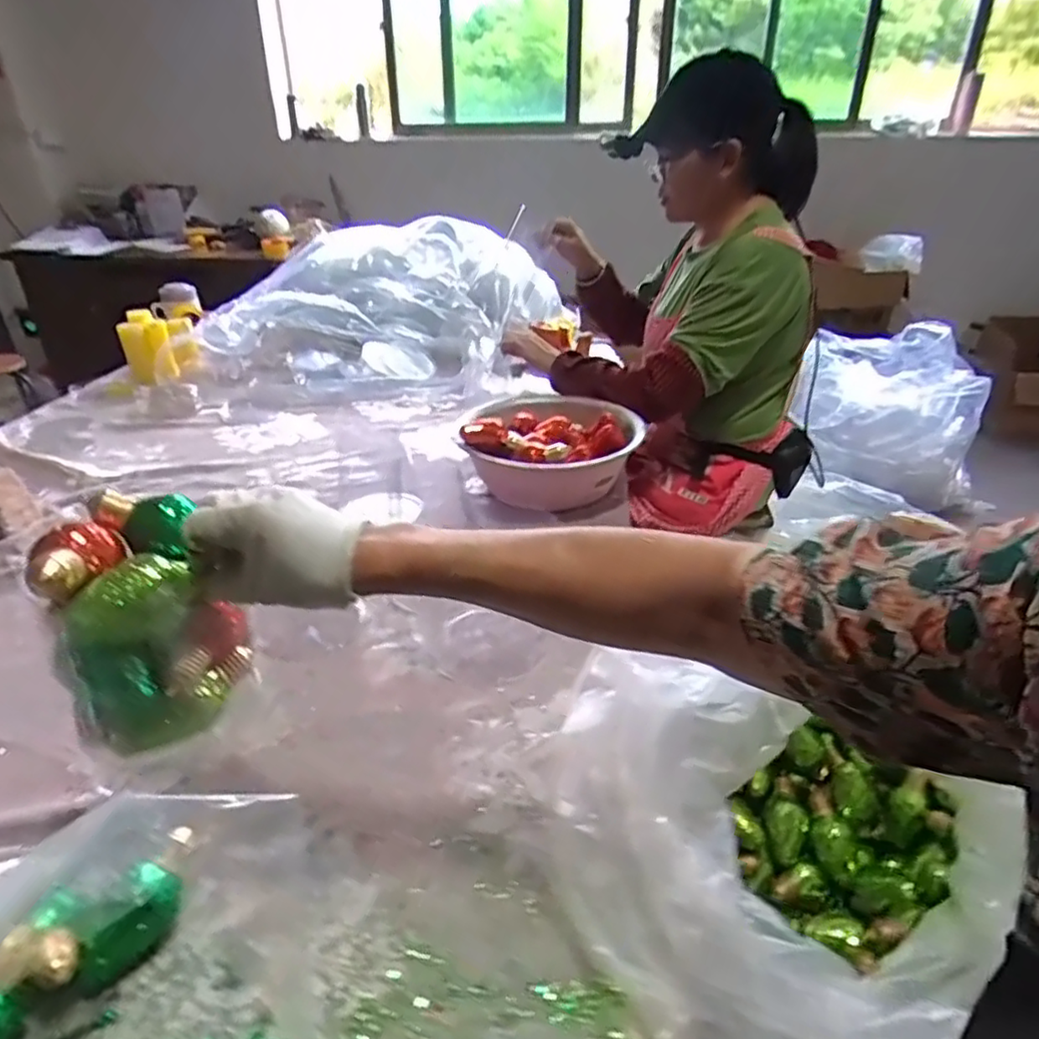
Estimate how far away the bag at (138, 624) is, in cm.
44.5
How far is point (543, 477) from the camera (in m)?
0.977
